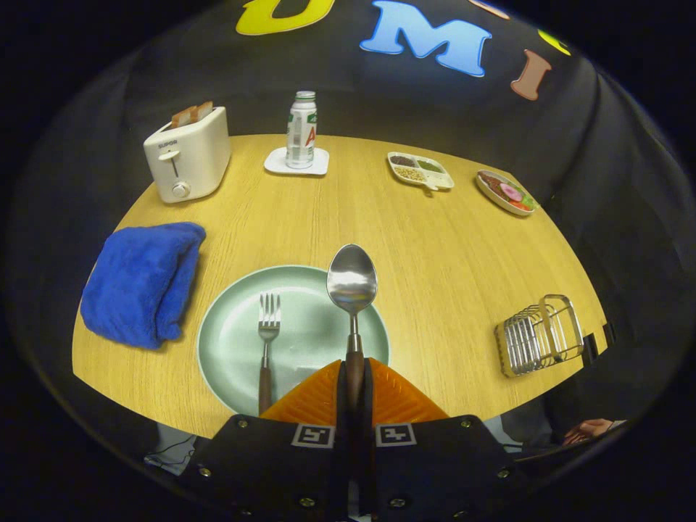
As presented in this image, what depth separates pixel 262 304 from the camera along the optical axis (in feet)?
0.840

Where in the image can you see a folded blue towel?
[140, 282]

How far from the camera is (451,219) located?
1.406 feet

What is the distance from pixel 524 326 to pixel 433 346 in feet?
0.512

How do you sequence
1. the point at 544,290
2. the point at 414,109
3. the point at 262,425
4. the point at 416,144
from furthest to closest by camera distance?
1. the point at 416,144
2. the point at 414,109
3. the point at 544,290
4. the point at 262,425

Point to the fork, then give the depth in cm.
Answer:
[267,341], 22.9 cm

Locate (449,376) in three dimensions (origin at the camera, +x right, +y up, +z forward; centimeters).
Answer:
(12.3, -16.3, 23.4)

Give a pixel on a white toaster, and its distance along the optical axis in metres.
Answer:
(188,154), 0.256 metres

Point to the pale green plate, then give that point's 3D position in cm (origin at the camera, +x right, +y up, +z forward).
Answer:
[230, 320], at (-13.6, -7.7, 23.6)

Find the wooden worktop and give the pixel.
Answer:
(454,261)

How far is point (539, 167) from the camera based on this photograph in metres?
0.655

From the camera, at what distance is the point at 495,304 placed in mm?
310

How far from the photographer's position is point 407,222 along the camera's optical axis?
1.308 ft

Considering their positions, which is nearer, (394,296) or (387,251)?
(394,296)

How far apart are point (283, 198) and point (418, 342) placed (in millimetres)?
342

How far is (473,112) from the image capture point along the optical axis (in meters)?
0.501

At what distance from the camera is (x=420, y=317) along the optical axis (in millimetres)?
285

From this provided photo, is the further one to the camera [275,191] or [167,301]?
[275,191]

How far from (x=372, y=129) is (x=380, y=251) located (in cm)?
49.3

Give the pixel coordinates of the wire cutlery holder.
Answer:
(539,335)

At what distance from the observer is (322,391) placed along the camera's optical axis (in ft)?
0.332

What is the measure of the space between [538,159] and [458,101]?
0.484 meters

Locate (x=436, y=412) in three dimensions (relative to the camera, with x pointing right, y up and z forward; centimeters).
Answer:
(3.7, -7.6, 7.5)
